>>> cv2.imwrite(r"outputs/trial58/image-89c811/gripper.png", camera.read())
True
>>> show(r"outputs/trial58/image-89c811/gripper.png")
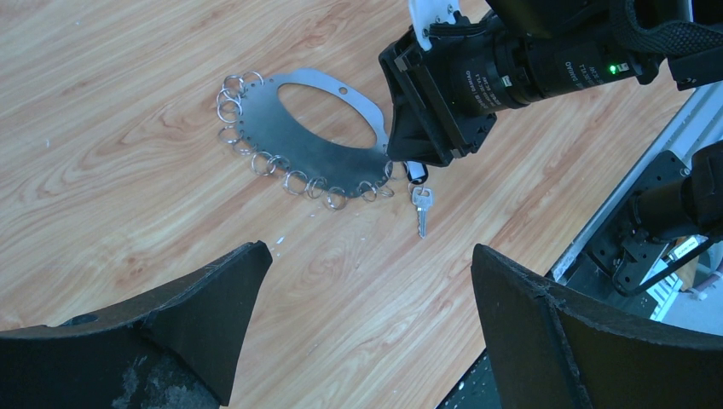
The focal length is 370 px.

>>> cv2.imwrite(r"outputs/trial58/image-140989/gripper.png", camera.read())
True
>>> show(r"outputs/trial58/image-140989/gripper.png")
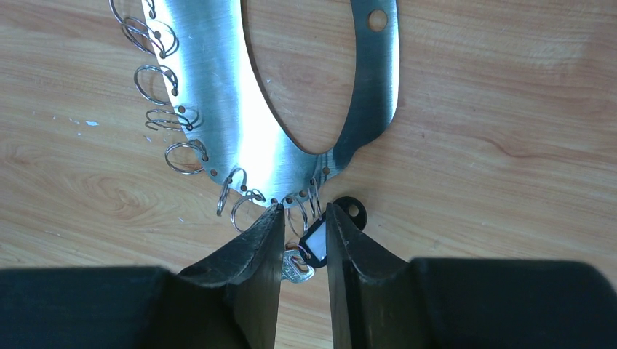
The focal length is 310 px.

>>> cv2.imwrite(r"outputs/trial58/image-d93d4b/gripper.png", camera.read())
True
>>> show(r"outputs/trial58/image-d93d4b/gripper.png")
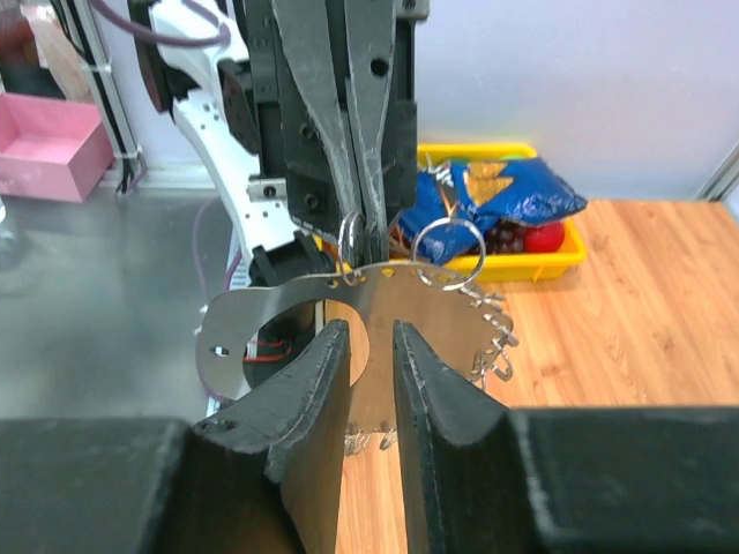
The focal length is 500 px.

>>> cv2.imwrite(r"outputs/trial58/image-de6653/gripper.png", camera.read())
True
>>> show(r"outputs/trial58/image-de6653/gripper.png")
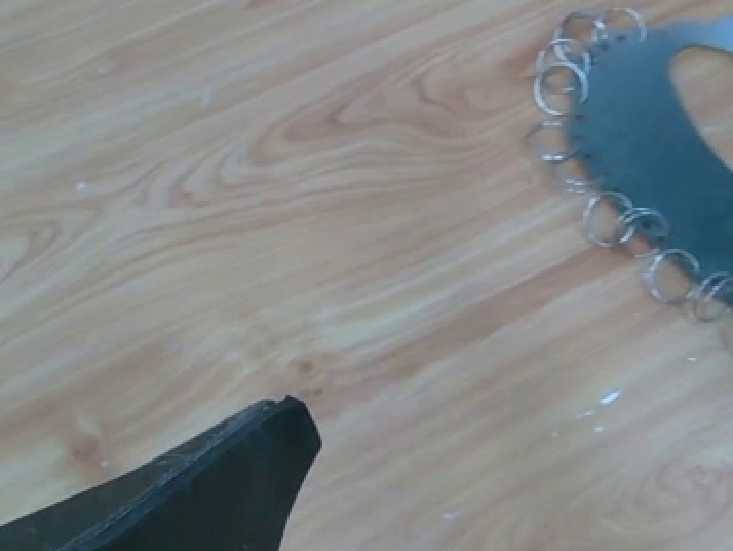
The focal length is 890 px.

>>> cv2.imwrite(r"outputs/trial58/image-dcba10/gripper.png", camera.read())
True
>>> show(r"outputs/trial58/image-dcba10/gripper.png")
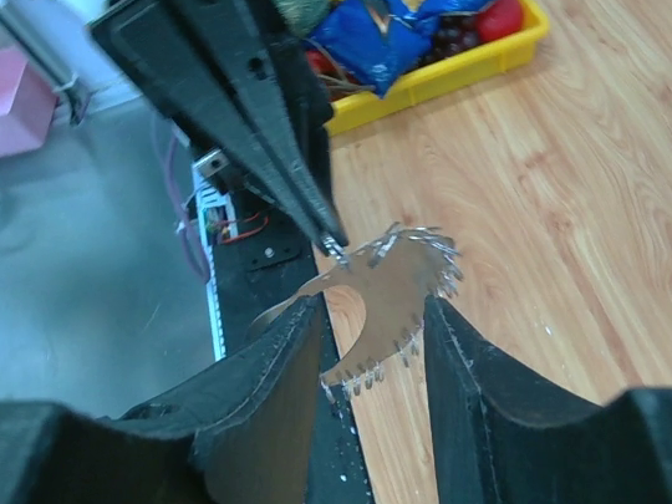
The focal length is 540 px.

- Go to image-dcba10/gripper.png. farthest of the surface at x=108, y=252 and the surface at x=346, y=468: the surface at x=108, y=252
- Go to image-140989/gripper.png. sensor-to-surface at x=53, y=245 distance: 0.23 meters
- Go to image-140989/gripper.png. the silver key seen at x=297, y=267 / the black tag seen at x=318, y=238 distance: 0.03 meters
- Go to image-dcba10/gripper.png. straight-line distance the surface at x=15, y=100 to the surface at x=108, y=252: 0.27 meters
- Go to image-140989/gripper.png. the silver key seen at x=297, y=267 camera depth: 0.19 meters
